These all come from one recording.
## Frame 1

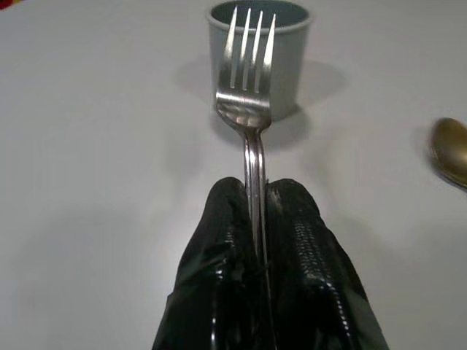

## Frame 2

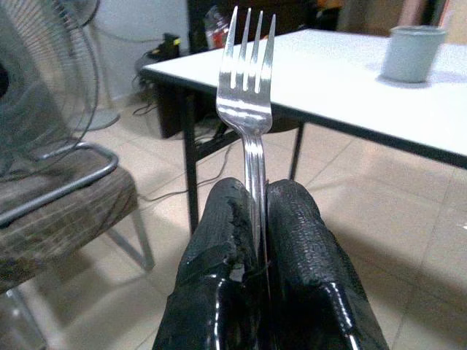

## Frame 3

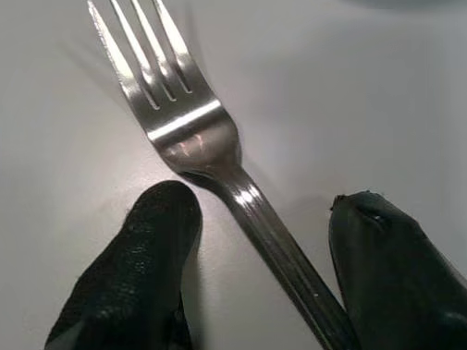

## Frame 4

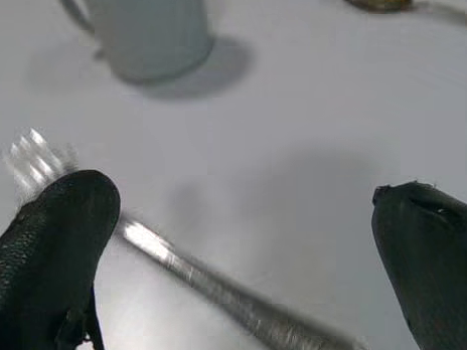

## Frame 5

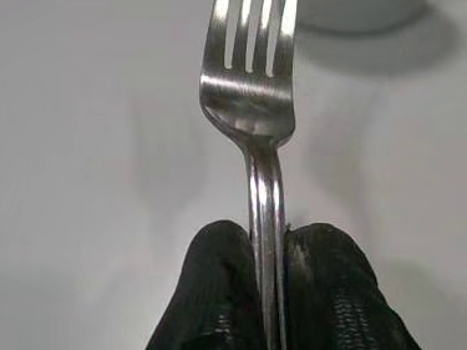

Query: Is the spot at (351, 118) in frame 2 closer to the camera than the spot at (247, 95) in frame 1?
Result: No.
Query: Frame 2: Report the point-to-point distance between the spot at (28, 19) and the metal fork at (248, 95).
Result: About 64 cm.
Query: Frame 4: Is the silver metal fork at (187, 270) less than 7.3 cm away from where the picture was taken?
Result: No.
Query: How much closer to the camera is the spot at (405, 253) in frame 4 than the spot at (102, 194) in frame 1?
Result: 13 cm.
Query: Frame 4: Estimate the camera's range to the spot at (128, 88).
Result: About 25 cm.
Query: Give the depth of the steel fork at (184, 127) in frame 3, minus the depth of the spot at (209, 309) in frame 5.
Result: 4 cm.
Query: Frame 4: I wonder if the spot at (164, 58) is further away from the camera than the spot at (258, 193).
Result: Yes.
